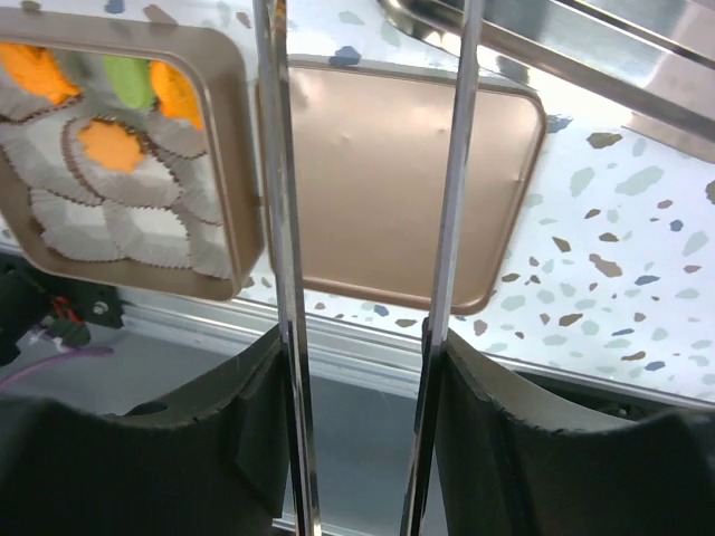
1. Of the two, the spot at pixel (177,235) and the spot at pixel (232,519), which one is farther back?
spot at pixel (177,235)
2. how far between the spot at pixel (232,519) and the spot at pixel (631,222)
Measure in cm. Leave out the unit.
31.7
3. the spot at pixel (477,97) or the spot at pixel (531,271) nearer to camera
spot at pixel (477,97)
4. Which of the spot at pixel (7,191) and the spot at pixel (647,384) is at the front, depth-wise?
spot at pixel (7,191)
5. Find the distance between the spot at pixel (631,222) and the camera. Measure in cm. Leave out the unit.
30.2
